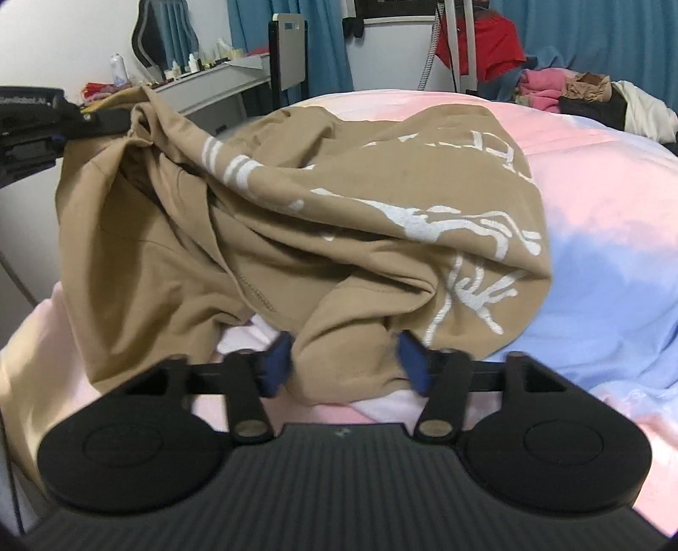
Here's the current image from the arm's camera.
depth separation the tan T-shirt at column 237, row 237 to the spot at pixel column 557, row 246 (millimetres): 56
